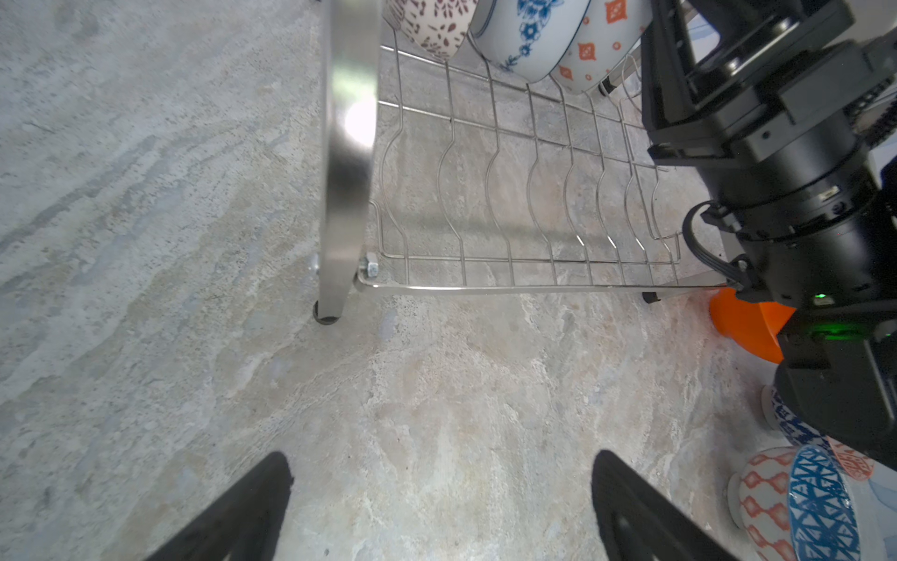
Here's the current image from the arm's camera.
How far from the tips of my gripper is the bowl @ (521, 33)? Close to 8.0 inches.
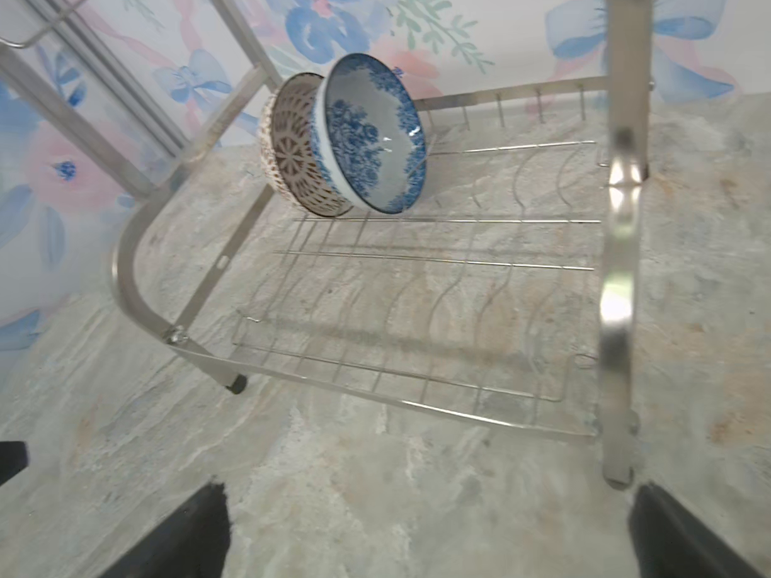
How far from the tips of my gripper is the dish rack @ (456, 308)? Close to 10.1 inches.
